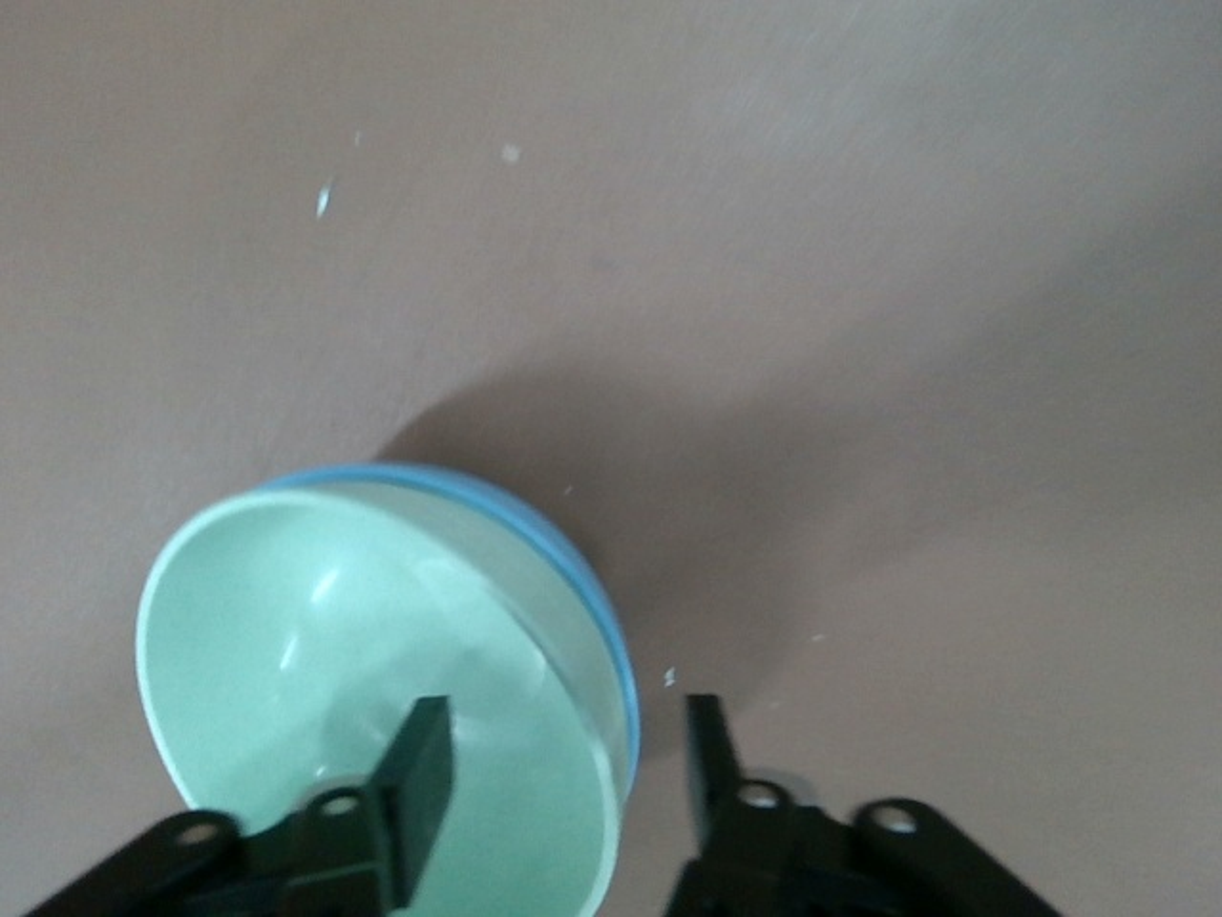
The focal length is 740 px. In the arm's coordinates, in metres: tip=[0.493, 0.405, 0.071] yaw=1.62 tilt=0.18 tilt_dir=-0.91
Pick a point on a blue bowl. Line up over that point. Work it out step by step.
Blue bowl: pixel (577, 562)
Going straight down, the gripper lands at: (608, 614)
Gap right in the picture ≈ -0.004 m
Gap up in the picture ≈ 0.027 m
Picture right, in the arm's axes = (cos(yaw), sin(yaw)) = (cos(1.62), sin(1.62)) = (-0.049, 0.999)
Picture up, in the arm's axes = (-sin(yaw), cos(yaw)) = (-0.999, -0.049)
Move = gap right × picture right + gap up × picture up = -0.004 × (-0.049, 0.999) + 0.027 × (-0.999, -0.049) = (-0.027, -0.005) m
New position = tip + move = (0.493, 0.405) + (-0.027, -0.005) = (0.466, 0.400) m
Length of the move = √((-0.027)² + (-0.005)²) = 0.027 m
Lined up already (within 0.02 m)? 0.027 ≥ 0.02, so no
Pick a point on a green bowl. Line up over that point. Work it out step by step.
Green bowl: pixel (363, 669)
Going straight down, the gripper lands at: (608, 614)
Gap right in the picture ≈ -0.071 m
Gap up in the picture ≈ -0.014 m
Picture right, in the arm's axes = (cos(yaw), sin(yaw)) = (cos(1.62), sin(1.62)) = (-0.049, 0.999)
Picture up, in the arm's axes = (-sin(yaw), cos(yaw)) = (-0.999, -0.049)
Move = gap right × picture right + gap up × picture up = -0.071 × (-0.049, 0.999) + (-0.014) × (-0.999, -0.049) = (0.017, -0.070) m
New position = tip + move = (0.493, 0.405) + (0.017, -0.070) = (0.510, 0.335) m
Length of the move = √(0.017² + (-0.070)²) = 0.072 m
Lined up already (within 0.02 m)? 0.072 ≥ 0.02, so no
